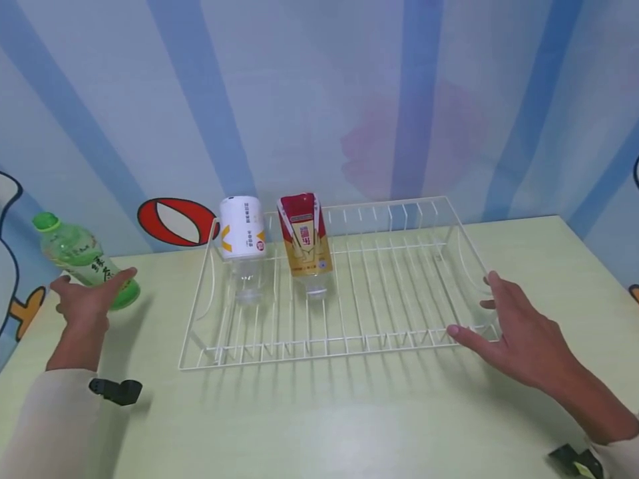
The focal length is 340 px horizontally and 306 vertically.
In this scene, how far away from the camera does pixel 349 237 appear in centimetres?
60.9

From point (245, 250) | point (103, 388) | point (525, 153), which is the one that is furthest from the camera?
point (525, 153)

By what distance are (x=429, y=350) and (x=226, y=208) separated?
38.4 centimetres

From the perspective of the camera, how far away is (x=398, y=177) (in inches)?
22.97

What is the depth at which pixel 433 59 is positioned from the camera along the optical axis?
442 millimetres

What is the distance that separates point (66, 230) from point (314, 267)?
1.237ft

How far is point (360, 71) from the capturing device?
1.466 feet

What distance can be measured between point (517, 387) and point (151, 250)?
2.192 feet

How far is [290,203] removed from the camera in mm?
515

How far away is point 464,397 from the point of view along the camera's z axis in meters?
0.457

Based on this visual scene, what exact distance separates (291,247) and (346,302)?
14.5cm

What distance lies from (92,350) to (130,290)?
0.194m

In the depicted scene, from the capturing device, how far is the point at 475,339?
0.375 metres

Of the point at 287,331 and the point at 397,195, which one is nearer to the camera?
the point at 287,331

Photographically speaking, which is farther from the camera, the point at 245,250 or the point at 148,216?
the point at 148,216

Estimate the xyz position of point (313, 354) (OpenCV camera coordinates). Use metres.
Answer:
(-0.009, 0.191, 0.516)

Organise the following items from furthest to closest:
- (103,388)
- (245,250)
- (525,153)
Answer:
(525,153) → (245,250) → (103,388)

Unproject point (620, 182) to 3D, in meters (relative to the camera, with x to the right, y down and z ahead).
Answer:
(0.472, -0.099, 0.535)

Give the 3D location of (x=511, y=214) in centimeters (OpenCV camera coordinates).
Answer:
(38.3, -5.4, 68.5)

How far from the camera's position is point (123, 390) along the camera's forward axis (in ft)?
1.419

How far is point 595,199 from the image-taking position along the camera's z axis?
0.596 metres

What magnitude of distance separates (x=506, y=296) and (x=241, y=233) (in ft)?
1.201

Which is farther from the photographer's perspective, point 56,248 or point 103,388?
point 56,248
